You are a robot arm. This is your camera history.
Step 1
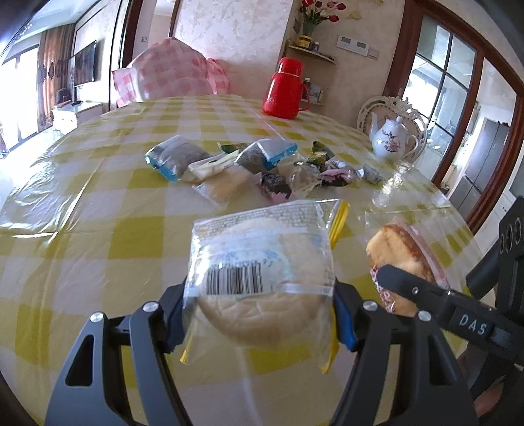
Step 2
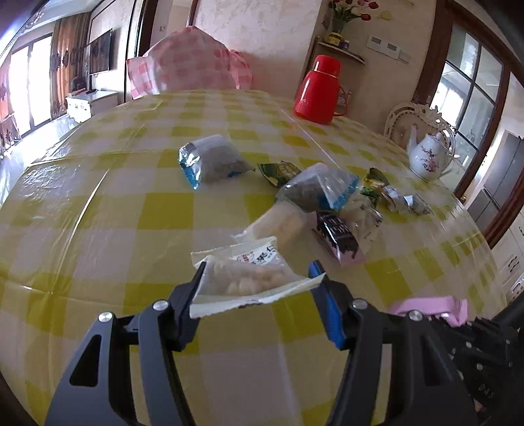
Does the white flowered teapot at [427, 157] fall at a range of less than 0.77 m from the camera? Yes.
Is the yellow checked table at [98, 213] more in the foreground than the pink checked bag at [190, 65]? Yes.
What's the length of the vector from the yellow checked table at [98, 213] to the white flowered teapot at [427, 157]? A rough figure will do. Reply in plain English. It comes to 0.77 m.
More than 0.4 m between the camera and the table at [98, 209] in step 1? No.
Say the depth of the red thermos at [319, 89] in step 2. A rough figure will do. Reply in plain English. 0.53 m or so.
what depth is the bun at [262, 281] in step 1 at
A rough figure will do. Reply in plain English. 0.09 m.
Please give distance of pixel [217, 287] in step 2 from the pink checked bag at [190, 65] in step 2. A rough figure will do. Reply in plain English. It comes to 1.19 m.
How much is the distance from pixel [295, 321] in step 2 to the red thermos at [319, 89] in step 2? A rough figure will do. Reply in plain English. Close to 0.63 m.
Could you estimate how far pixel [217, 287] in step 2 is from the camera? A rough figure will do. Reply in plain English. 0.10 m from the camera.
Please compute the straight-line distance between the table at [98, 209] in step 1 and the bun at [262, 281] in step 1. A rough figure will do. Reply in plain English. Looks like 0.22 m.
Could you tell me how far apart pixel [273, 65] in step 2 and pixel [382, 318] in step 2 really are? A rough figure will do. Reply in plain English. I'd say 1.39 m.
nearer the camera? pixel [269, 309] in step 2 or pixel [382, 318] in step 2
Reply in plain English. The closer one is pixel [382, 318] in step 2.
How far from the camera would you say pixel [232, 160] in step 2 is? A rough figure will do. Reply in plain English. Close to 0.24 m.
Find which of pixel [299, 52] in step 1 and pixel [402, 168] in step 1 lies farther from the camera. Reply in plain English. Probably pixel [299, 52] in step 1.
